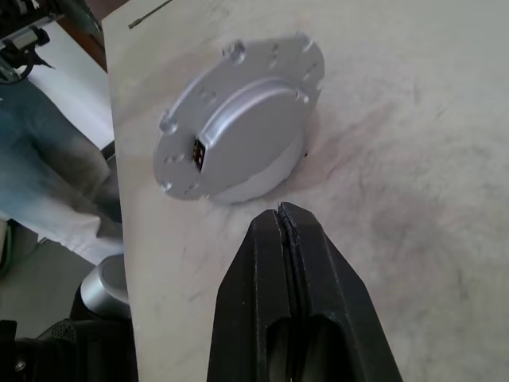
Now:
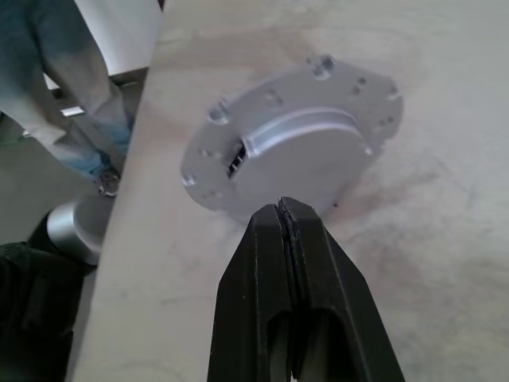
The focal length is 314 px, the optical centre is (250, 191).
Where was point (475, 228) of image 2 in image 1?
[432, 117]
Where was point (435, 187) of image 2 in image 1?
[384, 101]
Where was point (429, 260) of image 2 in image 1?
[402, 162]
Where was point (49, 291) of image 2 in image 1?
[103, 351]
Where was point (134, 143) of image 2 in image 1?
[122, 189]
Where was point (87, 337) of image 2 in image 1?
[139, 362]
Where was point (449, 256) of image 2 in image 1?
[418, 150]
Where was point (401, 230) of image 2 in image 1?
[369, 149]
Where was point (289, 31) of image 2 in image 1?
[218, 38]
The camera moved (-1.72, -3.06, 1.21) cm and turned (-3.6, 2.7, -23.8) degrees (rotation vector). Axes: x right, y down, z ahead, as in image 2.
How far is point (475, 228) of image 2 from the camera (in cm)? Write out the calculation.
Same point in image 1: (432, 117)
Lens distortion: small
Without the rotation = (432, 117) rotated by (3.6, -2.7, 23.8) degrees = (433, 175)
Disparity in y = 175 − 228 = -53 px
Pixels from centre = 175 − 191 = -16 px
Depth = (focal length × move down − pixels from centre × move ahead) / disparity = (314 × (-3.06) − (-16) × 1.21) / (-53) = (-960.84 − (-19.36)) / (-53) = -941.48 / (-53) = 17.8 cm
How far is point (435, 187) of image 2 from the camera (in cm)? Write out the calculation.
Same point in image 1: (384, 101)
Lens distortion: small
Without the rotation = (384, 101) rotated by (3.6, -2.7, 23.8) degrees = (397, 141)
Disparity in y = 141 − 187 = -46 px
Pixels from centre = 141 − 191 = -50 px
Depth = (focal length × move down − pixels from centre × move ahead) / disparity = (314 × (-3.06) − (-50) × 1.21) / (-46) = (-960.84 − (-60.5)) / (-46) = -900.34 / (-46) = 19.6 cm
